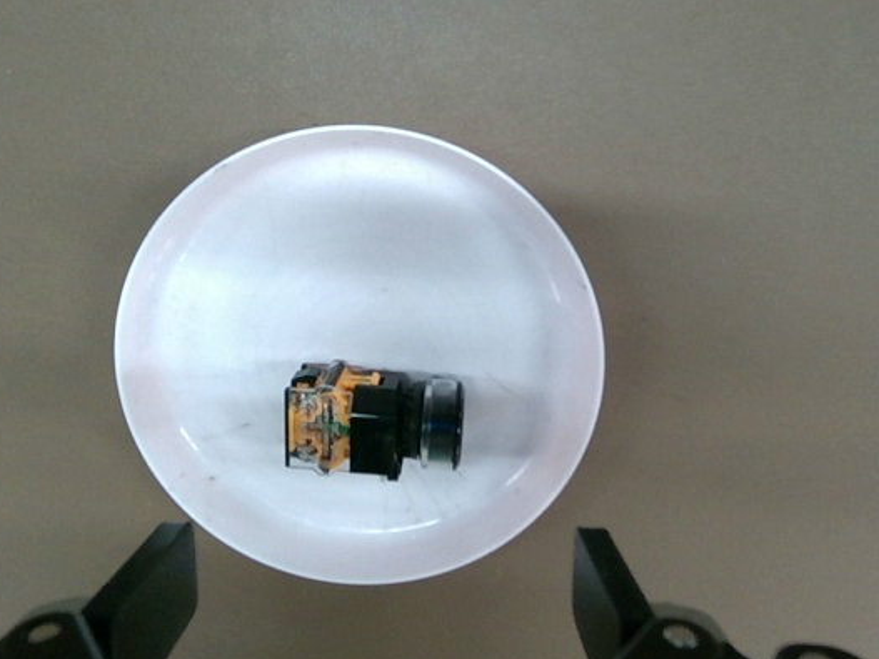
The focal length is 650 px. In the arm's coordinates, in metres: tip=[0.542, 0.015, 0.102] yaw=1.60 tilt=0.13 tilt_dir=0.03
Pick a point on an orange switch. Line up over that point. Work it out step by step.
Orange switch: pixel (372, 419)
Going straight down, the gripper lands at: (401, 417)
Offset right in the picture ≈ -0.010 m
Offset up in the picture ≈ 0.000 m
Picture right, in the arm's axes = (cos(yaw), sin(yaw)) = (cos(1.60), sin(1.60)) = (-0.029, 1.000)
Picture up, in the arm's axes = (-sin(yaw), cos(yaw)) = (-1.000, -0.029)
Move = offset right * picture right + offset up * picture up = -0.010 * (-0.029, 1.000) + 0.000 * (-1.000, -0.029) = (0.000, -0.010) m
Goal = tip + move = (0.542, 0.015) + (0.000, -0.010) = (0.542, 0.005) m
Length of the move = sqrt(0.000^2 + (-0.010)^2) = 0.010 m
Lined up to begin with (within 0.02 m)? 0.010 < 0.02, so yes
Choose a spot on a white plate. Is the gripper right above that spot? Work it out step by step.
White plate: pixel (364, 206)
Going straight down, the gripper lands at: (401, 417)
Offset right in the picture ≈ -0.013 m
Offset up in the picture ≈ 0.076 m
Picture right, in the arm's axes = (cos(yaw), sin(yaw)) = (cos(1.60), sin(1.60)) = (-0.029, 1.000)
Picture up, in the arm's axes = (-sin(yaw), cos(yaw)) = (-1.000, -0.029)
Move = offset right * picture right + offset up * picture up = -0.013 * (-0.029, 1.000) + 0.076 * (-1.000, -0.029) = (-0.076, -0.015) m
Goal = tip + move = (0.542, 0.015) + (-0.076, -0.015) = (0.466, 0.000) m
Length of the move = sqrt((-0.076)^2 + (-0.015)^2) = 0.077 m
Lined up (within 0.02 m)? 0.077 >= 0.02, so no
